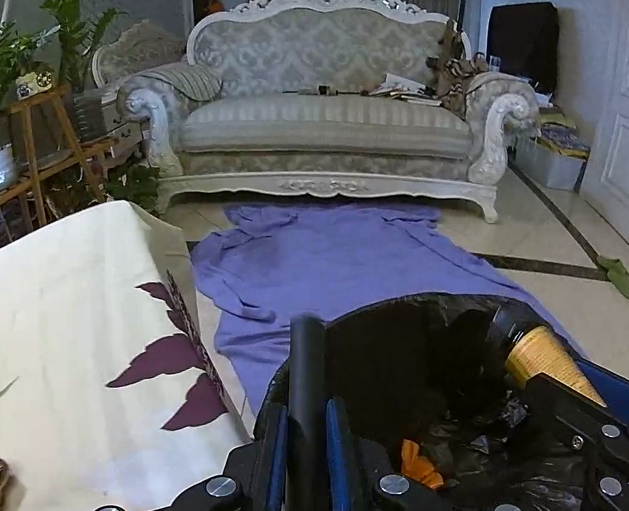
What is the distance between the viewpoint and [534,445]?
25.9cm

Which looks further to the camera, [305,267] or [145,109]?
[145,109]

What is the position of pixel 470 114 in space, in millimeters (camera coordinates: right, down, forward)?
(686, -656, 1482)

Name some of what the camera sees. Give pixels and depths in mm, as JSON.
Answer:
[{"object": "thin black tube", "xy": [306, 376], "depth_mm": 127}]

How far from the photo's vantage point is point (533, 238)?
62.41 inches

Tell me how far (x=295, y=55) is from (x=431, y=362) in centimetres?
203.5

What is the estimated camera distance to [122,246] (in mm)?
274

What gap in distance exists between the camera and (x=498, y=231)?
1.614 metres

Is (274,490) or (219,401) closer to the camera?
(274,490)

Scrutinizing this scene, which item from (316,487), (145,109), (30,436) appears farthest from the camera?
(145,109)

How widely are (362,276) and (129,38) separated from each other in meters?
3.256

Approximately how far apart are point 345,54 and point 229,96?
2.278ft

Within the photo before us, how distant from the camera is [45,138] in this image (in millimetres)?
1066

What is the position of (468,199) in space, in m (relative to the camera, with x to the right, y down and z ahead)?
(0.717, -0.285, 1.634)

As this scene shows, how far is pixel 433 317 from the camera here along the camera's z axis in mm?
318

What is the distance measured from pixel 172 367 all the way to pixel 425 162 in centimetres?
158.2

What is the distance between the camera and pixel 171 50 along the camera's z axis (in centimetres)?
341.1

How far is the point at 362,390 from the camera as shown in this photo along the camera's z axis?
31.0cm
